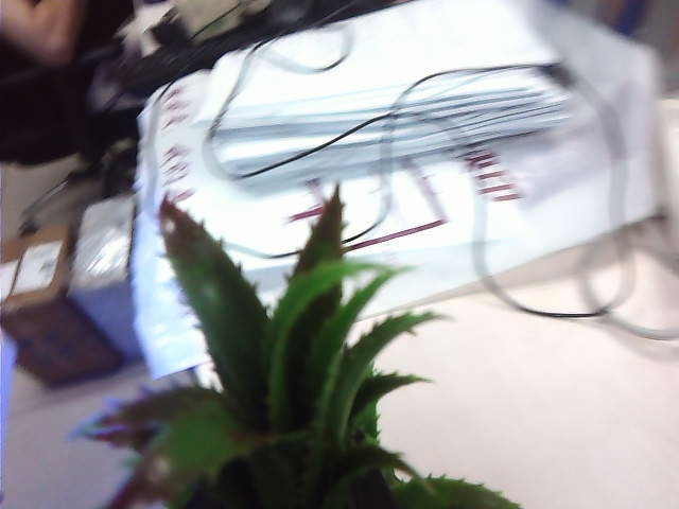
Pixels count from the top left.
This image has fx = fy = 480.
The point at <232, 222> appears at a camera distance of 0.42 m.
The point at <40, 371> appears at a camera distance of 1.16 m.
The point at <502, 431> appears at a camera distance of 0.30 m.
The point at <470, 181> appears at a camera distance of 0.41 m.
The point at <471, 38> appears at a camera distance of 0.48 m.
